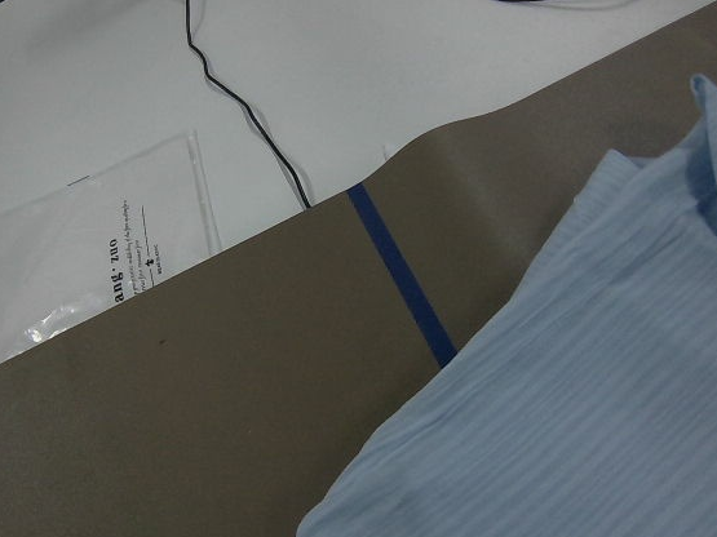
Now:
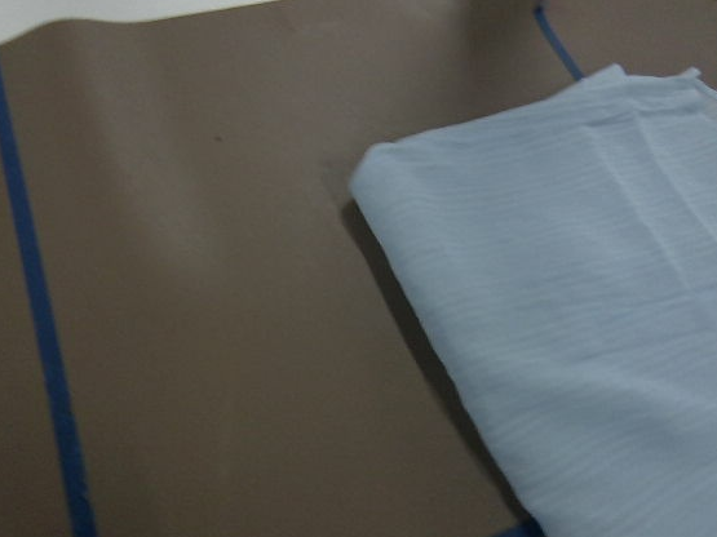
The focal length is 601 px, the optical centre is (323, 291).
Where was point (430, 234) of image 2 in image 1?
out of view
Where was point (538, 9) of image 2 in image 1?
out of view
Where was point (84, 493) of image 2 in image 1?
out of view
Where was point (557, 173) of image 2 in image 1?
out of view
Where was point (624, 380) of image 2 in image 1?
out of view
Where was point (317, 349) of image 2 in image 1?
out of view
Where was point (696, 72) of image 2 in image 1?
out of view
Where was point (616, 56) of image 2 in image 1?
out of view
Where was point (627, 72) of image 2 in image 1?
out of view
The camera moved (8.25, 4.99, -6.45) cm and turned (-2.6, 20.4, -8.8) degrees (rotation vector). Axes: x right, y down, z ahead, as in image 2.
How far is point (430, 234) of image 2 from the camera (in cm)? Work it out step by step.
Match in image 1: out of view, so can't triangulate
Estimated depth ≈ 36.5 cm
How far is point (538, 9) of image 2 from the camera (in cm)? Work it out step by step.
Match in image 1: out of view, so can't triangulate
Estimated depth ≈ 46.6 cm
